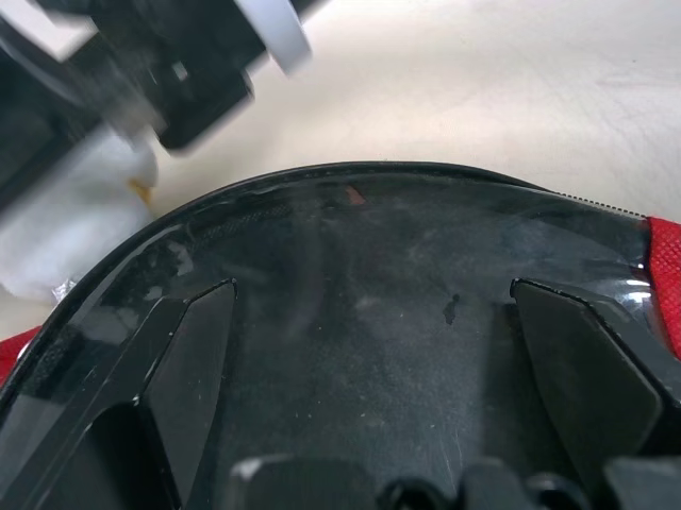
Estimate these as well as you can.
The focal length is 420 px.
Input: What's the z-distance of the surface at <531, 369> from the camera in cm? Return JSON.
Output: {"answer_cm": 10}
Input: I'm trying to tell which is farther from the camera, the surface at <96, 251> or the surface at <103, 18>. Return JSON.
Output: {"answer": "surface at <96, 251>"}
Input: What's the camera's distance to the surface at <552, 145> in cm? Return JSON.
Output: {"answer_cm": 15}
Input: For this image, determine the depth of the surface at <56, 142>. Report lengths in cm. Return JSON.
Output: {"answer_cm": 9}
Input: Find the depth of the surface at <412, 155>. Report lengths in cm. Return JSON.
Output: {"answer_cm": 16}
